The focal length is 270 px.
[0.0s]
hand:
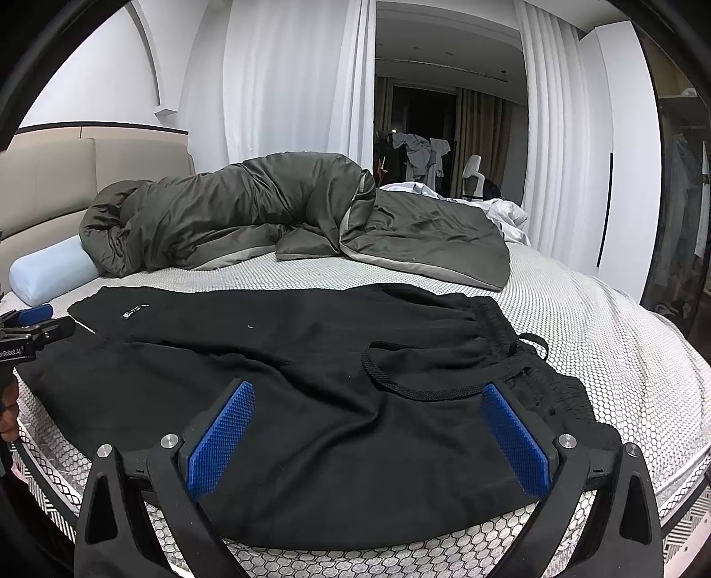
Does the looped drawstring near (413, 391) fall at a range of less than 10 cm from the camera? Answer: no
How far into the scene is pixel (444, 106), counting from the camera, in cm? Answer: about 309.5 cm
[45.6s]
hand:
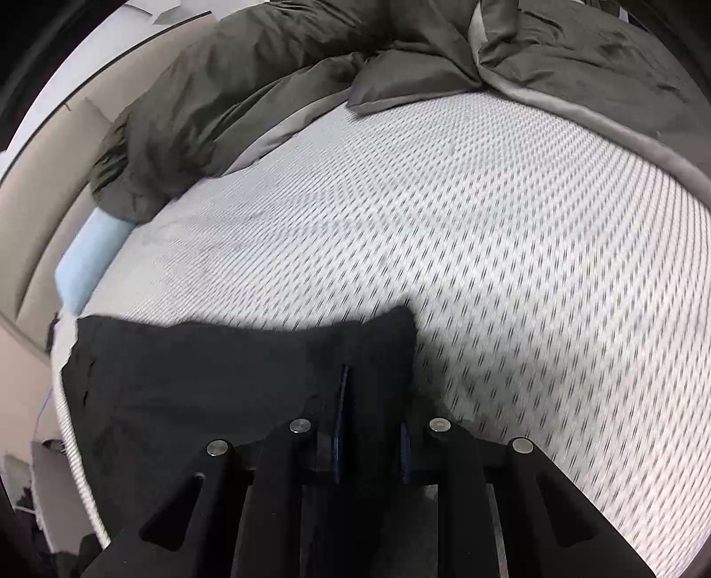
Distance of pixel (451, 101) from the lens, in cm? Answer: about 25.7 cm
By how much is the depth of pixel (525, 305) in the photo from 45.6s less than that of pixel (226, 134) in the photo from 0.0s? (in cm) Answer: 133.4 cm
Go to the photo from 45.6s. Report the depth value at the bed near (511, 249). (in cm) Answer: about 13.9 cm
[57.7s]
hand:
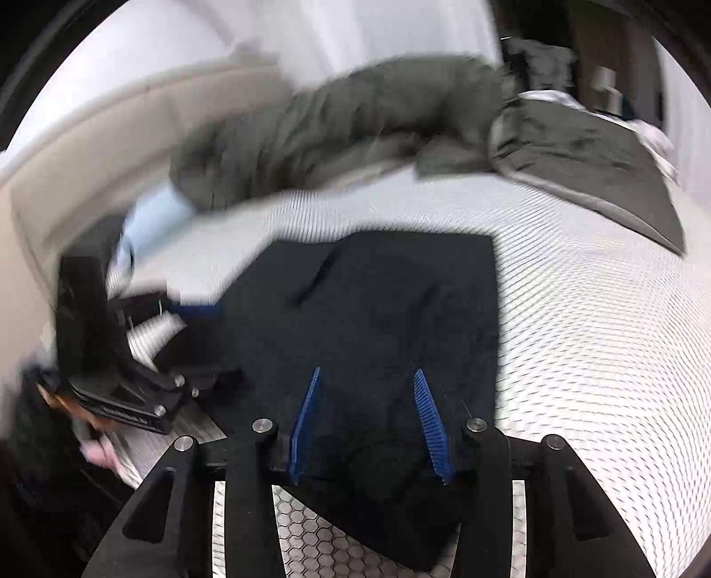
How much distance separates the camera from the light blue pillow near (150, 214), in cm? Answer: about 65.9 cm
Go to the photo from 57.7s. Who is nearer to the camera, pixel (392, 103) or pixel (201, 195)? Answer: pixel (392, 103)
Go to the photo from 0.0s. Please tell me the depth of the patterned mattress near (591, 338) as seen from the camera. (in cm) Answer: about 35.2 cm
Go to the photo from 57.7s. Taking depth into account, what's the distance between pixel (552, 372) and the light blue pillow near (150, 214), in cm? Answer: about 104.7 cm
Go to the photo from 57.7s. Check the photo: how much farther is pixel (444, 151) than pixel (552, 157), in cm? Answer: about 12.5 cm
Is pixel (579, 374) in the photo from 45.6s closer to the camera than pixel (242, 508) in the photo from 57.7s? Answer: no
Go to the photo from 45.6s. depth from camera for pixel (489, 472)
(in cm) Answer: about 5.8 cm
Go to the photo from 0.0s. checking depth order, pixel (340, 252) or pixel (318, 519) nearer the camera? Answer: pixel (318, 519)
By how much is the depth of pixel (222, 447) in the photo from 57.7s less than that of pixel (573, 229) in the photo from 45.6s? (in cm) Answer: 6.6 cm
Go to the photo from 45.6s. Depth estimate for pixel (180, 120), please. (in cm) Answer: about 31.4 cm
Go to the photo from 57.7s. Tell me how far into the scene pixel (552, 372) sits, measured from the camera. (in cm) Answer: about 18.4 cm
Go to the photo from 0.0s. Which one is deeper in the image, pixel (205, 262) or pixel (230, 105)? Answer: pixel (230, 105)
